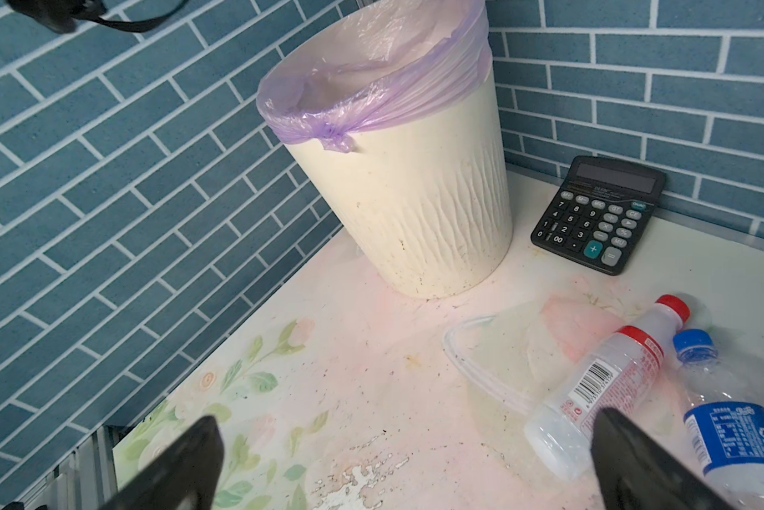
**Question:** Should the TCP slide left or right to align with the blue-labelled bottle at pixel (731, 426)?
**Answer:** right

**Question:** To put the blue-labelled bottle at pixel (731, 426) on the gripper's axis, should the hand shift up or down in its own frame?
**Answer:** down

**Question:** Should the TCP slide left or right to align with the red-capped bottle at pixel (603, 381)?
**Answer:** right

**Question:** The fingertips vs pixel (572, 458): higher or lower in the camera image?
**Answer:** higher

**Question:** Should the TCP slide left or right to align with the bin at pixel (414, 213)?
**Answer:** right

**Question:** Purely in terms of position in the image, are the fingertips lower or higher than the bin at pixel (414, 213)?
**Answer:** lower

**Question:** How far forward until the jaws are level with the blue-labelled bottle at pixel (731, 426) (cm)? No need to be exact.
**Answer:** about 12cm

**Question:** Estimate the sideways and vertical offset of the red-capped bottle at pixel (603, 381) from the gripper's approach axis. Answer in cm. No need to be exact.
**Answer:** right by 18cm and down by 19cm

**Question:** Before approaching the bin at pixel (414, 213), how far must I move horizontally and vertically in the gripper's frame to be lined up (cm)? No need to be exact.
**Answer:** right by 2cm and down by 9cm

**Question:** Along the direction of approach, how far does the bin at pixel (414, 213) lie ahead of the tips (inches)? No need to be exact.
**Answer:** about 12in

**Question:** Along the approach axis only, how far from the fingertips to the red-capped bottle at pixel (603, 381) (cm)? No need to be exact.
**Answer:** about 17cm

